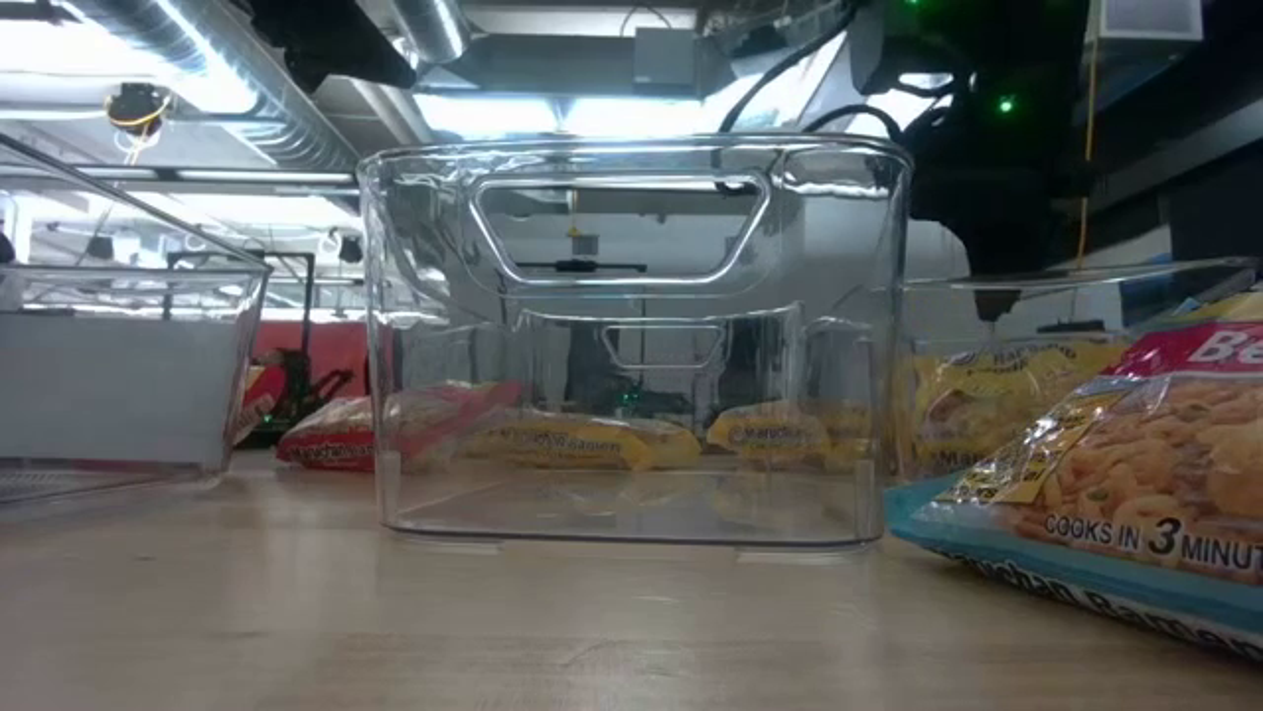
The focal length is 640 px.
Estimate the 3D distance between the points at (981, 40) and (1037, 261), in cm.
14.8
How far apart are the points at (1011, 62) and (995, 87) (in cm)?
1.5
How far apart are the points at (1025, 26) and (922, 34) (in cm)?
6.1
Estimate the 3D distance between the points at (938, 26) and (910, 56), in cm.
1.9
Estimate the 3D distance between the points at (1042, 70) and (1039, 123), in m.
0.029
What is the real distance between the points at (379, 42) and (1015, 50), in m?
0.396
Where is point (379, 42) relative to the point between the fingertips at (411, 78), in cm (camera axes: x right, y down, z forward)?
-1.6, -1.7, -1.6
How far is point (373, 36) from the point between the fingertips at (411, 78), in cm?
3.3
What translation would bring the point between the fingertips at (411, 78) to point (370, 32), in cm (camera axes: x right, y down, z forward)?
-2.1, -2.1, -2.0
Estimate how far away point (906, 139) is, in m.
0.414
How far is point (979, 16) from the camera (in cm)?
36.0
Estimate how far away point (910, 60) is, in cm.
37.5
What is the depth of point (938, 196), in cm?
36.2
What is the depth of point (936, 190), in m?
0.362
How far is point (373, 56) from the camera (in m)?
0.429
